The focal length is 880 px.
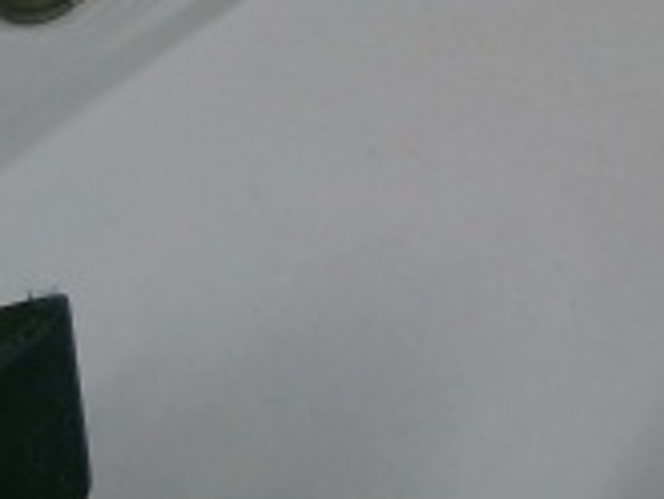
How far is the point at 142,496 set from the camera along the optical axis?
14.5 cm

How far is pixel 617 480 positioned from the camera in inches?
5.80

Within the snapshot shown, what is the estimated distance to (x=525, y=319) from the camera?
0.17 metres

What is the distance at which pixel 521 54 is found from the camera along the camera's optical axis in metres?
0.23

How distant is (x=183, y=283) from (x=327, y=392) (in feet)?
0.12

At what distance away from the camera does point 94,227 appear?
0.605ft

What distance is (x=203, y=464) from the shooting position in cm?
14.9

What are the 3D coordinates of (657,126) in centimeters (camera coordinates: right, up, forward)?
(8.1, 3.1, 21.1)

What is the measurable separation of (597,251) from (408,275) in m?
0.04

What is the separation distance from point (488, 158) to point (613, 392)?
0.216ft

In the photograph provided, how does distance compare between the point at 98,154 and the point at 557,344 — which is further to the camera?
the point at 98,154

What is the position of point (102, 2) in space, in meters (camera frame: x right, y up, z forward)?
(-0.059, 0.064, 0.236)

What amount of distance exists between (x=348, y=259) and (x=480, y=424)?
45 millimetres

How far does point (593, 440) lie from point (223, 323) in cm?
7.2

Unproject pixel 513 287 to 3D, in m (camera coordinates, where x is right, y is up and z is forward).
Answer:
(0.037, -0.008, 0.176)

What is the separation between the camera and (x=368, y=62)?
8.80 inches

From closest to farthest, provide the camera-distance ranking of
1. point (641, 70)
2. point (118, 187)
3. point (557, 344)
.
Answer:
point (557, 344) → point (118, 187) → point (641, 70)

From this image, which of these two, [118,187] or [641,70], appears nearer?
[118,187]

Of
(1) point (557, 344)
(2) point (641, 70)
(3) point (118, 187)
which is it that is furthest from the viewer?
(2) point (641, 70)

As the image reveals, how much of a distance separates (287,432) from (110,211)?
64mm

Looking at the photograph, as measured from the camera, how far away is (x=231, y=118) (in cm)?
20.8

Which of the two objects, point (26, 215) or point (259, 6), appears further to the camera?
point (259, 6)

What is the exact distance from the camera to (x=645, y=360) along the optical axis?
6.47 inches
